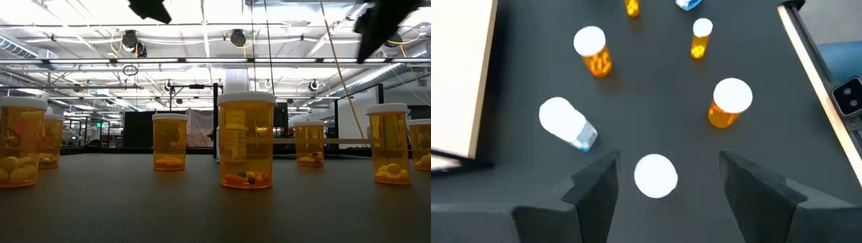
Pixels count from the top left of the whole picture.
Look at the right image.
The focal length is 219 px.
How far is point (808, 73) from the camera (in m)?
0.341
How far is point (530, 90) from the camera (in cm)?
36.7
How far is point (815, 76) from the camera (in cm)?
33.8
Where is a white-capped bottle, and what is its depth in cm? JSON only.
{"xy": [656, 176], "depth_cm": 23.8}
